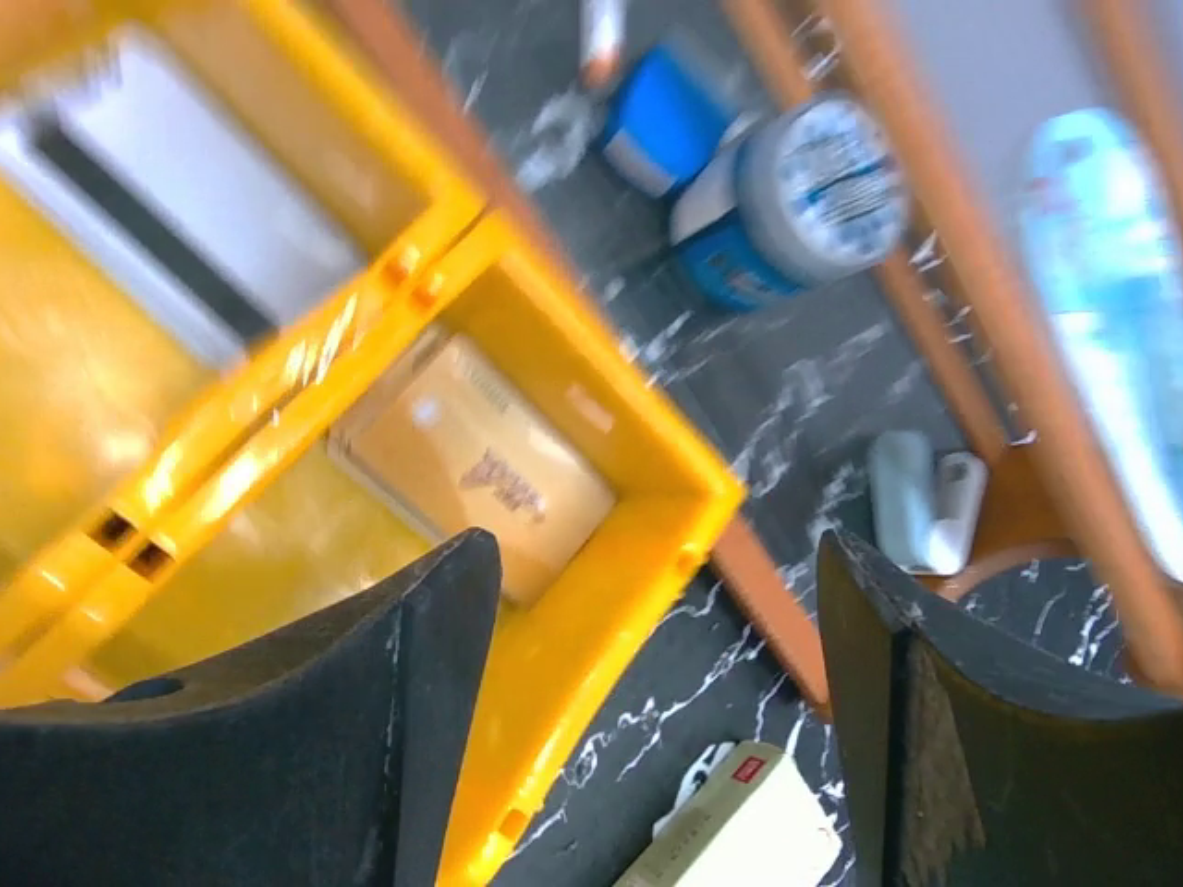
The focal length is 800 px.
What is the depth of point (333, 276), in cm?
26.4
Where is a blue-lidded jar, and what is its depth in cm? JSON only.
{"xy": [788, 213], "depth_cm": 28.0}
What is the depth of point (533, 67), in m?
0.314
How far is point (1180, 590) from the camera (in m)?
0.272
